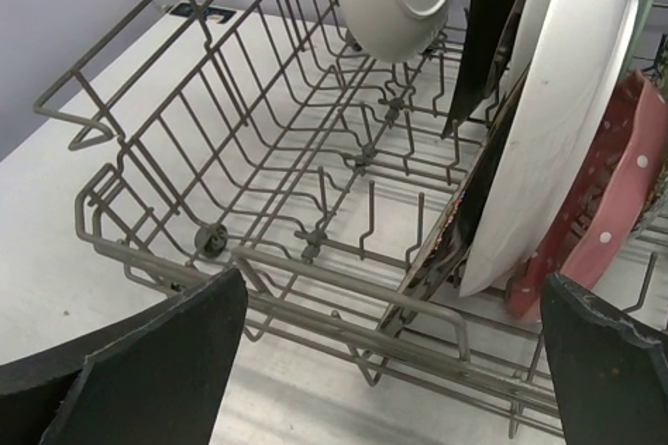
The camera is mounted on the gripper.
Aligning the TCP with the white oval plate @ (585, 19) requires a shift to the right.
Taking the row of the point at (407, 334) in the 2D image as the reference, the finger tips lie above it.
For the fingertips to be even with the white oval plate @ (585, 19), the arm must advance 11.5 centimeters.
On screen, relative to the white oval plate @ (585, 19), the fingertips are lower.
